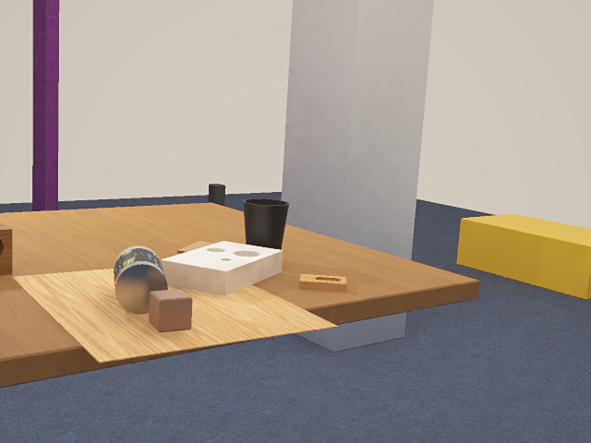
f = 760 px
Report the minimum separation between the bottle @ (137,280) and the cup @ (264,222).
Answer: 8 in
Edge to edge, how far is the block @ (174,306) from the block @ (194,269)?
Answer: 5 in
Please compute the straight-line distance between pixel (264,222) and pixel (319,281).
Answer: 6 in
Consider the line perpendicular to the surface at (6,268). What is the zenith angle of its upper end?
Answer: 90°
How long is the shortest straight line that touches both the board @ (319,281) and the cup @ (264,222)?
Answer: 4 in
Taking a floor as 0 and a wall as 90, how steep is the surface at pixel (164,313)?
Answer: 90°
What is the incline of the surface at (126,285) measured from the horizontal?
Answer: 90°
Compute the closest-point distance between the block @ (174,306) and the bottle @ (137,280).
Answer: 1 in
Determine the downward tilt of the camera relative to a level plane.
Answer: 10°
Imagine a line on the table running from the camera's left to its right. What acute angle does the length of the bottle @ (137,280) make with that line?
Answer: 76°
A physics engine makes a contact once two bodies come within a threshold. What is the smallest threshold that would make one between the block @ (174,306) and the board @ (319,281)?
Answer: 8 in
